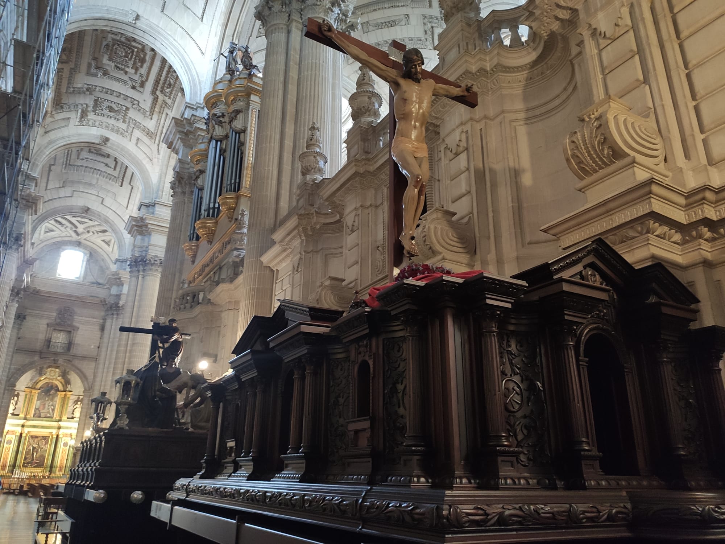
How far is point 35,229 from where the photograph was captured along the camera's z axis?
32.2m

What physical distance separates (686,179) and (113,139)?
2865 cm

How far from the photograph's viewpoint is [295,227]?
9641mm

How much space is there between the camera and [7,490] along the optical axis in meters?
26.7

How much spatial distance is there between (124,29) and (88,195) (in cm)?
1437

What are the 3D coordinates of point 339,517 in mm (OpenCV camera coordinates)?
(-91, 969, 2209)

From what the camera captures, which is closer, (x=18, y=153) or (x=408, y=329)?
(x=408, y=329)

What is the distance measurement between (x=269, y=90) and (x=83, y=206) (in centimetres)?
2531

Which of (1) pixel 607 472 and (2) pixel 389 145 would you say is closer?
(1) pixel 607 472

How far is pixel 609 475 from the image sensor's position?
2.44 m

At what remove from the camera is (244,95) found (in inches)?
642

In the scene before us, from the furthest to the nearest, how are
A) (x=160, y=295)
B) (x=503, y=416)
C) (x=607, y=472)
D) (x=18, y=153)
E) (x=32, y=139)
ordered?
(x=160, y=295)
(x=32, y=139)
(x=18, y=153)
(x=607, y=472)
(x=503, y=416)

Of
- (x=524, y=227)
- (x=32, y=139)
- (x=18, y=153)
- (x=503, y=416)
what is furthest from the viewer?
(x=32, y=139)

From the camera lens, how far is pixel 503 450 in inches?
82.5

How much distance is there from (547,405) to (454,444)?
49 centimetres

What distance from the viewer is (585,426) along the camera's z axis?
2.31 metres

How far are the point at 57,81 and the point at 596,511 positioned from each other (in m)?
28.3

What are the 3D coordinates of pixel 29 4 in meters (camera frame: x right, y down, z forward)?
(-6.87, -5.53, 11.57)

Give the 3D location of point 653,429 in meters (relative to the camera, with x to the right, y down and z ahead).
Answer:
(1.35, 0.73, 2.59)

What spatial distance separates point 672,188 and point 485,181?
2629mm

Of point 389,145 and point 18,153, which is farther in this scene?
point 18,153

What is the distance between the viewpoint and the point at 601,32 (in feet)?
15.4

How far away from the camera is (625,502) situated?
83.1 inches
